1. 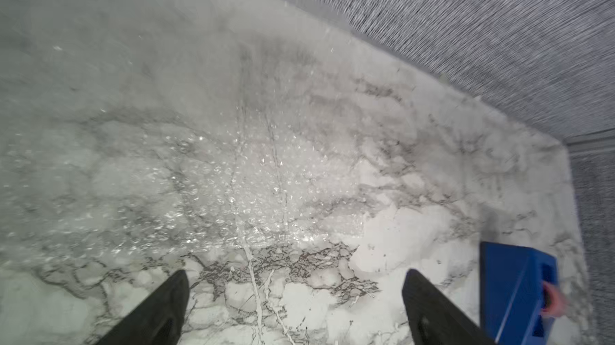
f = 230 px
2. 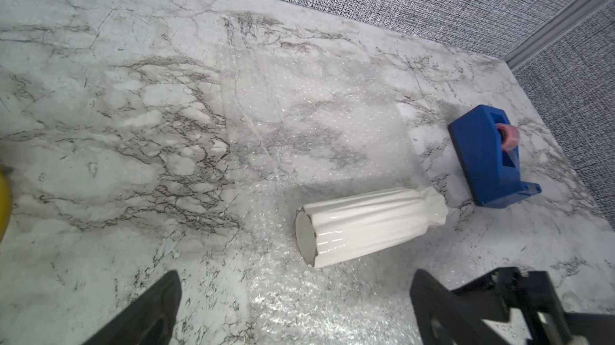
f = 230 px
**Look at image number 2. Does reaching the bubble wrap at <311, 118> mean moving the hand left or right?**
Right.

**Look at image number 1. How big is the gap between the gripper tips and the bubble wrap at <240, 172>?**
14.8 centimeters.

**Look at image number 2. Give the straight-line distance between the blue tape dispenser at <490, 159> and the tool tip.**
40.6 centimeters.

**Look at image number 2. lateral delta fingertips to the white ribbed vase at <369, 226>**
Right: 7.9 centimeters.

